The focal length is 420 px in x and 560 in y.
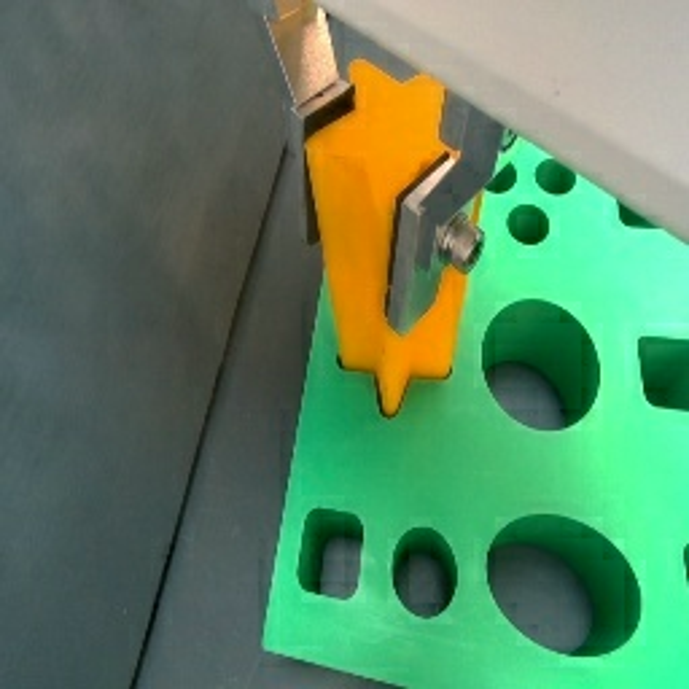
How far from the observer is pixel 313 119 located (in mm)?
129

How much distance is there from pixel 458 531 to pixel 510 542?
4.6cm

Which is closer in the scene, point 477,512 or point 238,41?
point 477,512

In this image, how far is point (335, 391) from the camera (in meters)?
0.195

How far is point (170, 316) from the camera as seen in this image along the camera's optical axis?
26.1 cm

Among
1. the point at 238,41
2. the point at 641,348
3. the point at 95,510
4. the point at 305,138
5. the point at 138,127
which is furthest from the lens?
the point at 238,41

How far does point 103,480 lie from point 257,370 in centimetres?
10.0

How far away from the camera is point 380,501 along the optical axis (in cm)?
17.4

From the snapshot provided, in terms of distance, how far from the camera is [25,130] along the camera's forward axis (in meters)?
0.227

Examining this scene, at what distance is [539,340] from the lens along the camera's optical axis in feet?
0.716

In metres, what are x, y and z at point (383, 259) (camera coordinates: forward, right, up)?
(0.141, 0.016, 0.022)

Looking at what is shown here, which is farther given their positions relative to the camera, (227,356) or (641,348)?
(227,356)

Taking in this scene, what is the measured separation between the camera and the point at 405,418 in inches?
7.33

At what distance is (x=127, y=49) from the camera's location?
272 millimetres

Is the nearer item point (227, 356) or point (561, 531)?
point (561, 531)

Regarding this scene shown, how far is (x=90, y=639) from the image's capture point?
20.7 cm

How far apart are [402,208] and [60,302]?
0.195m

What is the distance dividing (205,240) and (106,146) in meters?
0.071

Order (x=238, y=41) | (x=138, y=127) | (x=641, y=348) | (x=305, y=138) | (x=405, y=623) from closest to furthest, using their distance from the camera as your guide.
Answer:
1. (x=305, y=138)
2. (x=405, y=623)
3. (x=641, y=348)
4. (x=138, y=127)
5. (x=238, y=41)

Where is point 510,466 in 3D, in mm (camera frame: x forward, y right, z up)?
(172, 71, -37)

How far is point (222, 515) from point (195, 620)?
0.142 ft

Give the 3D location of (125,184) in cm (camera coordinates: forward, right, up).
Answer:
(25.6, -12.9, 7.5)

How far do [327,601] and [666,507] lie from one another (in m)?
0.137
